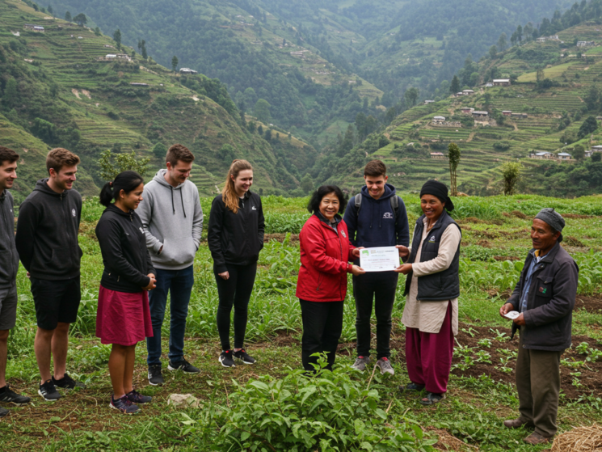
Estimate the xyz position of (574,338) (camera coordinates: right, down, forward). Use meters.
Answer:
(3.34, 1.37, 5.93)

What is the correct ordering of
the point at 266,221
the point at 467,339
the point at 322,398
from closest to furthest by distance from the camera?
the point at 322,398 → the point at 467,339 → the point at 266,221

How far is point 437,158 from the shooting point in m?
77.8

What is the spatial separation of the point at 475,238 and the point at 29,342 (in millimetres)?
10869

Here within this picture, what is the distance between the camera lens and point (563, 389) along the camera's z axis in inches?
183

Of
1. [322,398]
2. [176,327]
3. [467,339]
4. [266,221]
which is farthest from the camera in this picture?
[266,221]

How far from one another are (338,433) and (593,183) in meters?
59.2

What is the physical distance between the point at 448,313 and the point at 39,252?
344 cm

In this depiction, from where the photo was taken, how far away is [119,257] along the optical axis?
370 centimetres

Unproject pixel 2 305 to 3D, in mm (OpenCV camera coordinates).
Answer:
(-2287, 606, 3752)

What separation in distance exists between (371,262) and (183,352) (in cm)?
227

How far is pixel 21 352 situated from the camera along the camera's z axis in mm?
5009

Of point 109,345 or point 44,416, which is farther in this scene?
point 109,345

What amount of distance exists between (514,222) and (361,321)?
13.3 metres

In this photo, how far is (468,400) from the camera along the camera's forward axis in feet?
14.4

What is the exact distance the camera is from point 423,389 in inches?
178

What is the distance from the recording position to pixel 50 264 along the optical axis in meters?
3.89

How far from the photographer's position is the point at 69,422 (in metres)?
3.64

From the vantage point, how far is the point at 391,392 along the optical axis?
14.8 ft

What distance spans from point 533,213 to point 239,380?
16945 mm

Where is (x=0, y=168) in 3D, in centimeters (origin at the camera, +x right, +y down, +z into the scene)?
(-224, -43, 366)

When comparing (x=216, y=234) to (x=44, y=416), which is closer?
(x=44, y=416)

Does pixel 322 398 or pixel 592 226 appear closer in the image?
pixel 322 398
